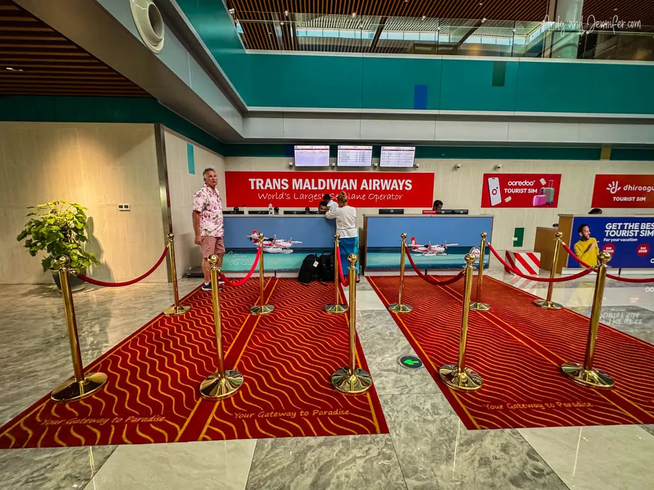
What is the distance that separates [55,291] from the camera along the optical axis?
4.59 meters

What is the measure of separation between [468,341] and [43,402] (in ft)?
11.8

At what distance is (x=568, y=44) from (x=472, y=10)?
2.28 metres

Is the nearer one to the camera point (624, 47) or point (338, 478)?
point (338, 478)

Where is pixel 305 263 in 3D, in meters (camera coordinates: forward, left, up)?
(5.10, 0.38, -0.32)

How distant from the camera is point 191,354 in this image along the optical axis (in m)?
2.73

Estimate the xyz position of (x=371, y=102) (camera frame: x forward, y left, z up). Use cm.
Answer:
(650, -100, 320)

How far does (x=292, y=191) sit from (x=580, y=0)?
25.0 ft

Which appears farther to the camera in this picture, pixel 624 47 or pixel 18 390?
pixel 624 47

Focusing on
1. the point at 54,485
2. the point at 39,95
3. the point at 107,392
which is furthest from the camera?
the point at 39,95

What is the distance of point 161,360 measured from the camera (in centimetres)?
261

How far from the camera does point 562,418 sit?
1.93 meters

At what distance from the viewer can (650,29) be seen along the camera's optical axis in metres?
6.57

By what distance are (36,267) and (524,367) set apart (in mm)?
7083

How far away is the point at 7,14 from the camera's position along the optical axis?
2426 millimetres

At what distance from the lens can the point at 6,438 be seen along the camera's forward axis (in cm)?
175

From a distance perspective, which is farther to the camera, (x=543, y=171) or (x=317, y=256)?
(x=543, y=171)

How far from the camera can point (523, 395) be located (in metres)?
2.17

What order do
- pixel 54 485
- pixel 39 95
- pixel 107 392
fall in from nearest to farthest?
pixel 54 485 → pixel 107 392 → pixel 39 95

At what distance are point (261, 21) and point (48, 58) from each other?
4.08 meters

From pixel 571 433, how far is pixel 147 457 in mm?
2536

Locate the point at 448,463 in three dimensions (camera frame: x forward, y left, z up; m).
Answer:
(1.59, -0.67, -1.20)

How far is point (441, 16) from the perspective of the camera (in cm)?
720
